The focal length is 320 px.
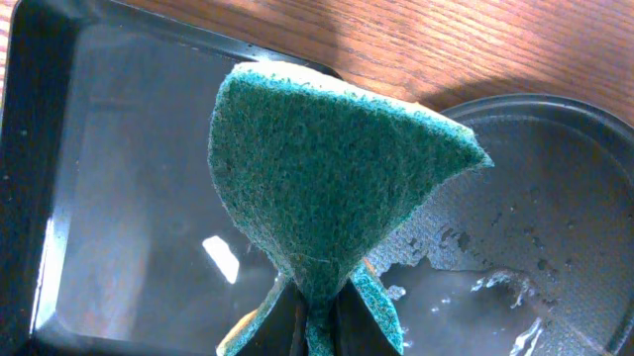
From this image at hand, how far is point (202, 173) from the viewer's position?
23.5 cm

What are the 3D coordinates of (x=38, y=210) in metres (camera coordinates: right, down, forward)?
(-0.189, 0.021, 0.214)

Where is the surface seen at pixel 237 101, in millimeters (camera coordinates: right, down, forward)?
(-20, -19, 80)

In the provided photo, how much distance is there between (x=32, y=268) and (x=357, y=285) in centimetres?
25.0

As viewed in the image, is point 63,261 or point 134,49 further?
point 63,261

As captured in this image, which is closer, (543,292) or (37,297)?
(37,297)

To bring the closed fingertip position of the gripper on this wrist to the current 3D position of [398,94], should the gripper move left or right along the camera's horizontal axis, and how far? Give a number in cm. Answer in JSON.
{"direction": "right", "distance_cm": 6.1}

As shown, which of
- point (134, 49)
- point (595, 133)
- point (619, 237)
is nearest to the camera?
point (134, 49)

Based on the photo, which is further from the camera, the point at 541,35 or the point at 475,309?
the point at 475,309

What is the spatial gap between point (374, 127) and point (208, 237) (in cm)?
20.4

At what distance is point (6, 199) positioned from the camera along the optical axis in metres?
0.187

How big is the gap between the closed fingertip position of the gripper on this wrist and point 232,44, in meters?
0.183

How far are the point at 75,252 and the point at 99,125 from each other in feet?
0.316

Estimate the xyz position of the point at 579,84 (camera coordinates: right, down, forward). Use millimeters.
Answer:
(214, -78, 262)

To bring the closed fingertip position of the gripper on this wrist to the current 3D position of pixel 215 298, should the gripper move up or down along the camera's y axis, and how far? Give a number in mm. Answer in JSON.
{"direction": "down", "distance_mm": 62}

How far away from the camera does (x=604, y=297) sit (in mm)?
308

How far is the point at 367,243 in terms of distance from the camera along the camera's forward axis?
8.2cm

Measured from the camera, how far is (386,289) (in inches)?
10.80

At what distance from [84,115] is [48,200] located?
0.211 feet

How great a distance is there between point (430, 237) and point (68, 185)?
276 mm

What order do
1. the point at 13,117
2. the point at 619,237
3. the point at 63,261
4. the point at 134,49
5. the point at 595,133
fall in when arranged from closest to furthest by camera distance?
the point at 13,117
the point at 134,49
the point at 63,261
the point at 595,133
the point at 619,237

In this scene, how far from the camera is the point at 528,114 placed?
0.254m

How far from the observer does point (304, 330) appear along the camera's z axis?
0.076 meters

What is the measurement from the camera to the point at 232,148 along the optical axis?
0.272 feet

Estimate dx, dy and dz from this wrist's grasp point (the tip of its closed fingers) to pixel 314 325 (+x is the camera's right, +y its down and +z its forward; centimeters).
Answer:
(0.0, 0.4, -1.3)

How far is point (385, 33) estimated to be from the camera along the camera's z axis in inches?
9.20

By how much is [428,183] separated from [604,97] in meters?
0.290
